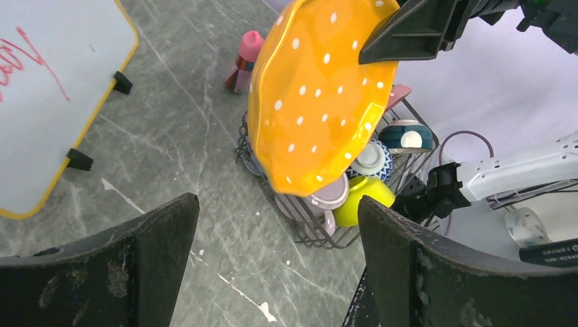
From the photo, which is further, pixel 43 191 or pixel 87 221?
pixel 87 221

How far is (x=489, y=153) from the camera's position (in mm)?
792

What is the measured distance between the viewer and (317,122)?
26.9cm

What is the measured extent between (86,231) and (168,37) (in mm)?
396

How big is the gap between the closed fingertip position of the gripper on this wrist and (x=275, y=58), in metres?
0.096

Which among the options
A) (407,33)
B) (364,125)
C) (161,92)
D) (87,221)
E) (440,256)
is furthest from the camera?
(161,92)

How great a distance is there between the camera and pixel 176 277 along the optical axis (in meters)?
0.121

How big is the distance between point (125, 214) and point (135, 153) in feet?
0.317

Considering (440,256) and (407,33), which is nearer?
(440,256)

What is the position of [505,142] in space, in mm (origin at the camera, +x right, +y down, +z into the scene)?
(560, -60, 751)

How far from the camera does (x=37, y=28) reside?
34.7 cm

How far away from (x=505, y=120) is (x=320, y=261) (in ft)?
1.932

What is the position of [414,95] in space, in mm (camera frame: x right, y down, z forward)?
(341, -189, 794)

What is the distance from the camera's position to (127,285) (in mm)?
85

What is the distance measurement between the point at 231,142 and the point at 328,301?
1.056 feet

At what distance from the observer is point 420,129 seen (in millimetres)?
589

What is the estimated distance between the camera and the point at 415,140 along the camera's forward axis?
1.898 ft

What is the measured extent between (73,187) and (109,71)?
18.4 cm

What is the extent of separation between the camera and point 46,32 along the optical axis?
1.168 ft

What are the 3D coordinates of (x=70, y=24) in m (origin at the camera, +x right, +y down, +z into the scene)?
(-0.289, -0.187, 0.387)

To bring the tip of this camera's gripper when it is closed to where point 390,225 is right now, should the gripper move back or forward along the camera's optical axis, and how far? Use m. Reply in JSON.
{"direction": "back", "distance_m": 0.048}

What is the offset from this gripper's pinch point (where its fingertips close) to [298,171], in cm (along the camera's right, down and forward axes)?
(1.5, -1.2, 12.7)

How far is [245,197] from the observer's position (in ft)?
1.653

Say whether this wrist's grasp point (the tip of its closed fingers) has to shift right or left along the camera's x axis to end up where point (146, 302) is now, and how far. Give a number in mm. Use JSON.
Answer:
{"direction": "left", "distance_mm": 41}

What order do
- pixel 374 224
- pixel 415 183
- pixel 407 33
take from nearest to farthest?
pixel 374 224 → pixel 407 33 → pixel 415 183

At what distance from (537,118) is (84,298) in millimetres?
888

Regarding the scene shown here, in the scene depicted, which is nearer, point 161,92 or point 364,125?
point 364,125
